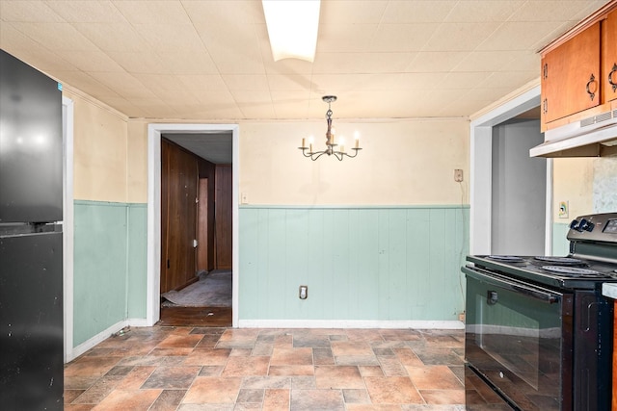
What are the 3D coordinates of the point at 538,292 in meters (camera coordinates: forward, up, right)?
(1.31, -0.32, 0.85)

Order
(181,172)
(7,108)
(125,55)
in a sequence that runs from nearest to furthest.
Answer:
1. (7,108)
2. (125,55)
3. (181,172)

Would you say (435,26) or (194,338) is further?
(194,338)

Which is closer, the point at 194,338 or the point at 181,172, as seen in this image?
the point at 194,338

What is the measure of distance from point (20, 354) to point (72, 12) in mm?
1541

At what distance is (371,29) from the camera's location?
1825 millimetres

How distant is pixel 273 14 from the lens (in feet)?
5.20

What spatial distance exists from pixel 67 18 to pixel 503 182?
3649mm

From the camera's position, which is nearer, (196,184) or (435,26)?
(435,26)

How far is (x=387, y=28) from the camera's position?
1.82m

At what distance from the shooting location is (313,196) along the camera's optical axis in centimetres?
358

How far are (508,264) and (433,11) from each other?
1.23 metres

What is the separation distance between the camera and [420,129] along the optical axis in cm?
356

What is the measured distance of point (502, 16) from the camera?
1.72 m

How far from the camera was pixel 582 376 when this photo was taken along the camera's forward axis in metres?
1.20

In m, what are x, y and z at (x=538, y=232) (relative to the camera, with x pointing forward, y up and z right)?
(3.45, -0.26, 2.24)

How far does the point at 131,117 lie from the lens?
358 centimetres

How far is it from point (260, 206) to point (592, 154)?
2630 mm

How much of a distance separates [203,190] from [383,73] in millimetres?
5100

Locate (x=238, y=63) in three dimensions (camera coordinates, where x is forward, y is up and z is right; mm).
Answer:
(2240, 904, -443)

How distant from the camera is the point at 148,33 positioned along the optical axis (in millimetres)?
1871

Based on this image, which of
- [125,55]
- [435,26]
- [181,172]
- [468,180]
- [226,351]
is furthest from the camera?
[181,172]

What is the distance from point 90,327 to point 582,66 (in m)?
3.81
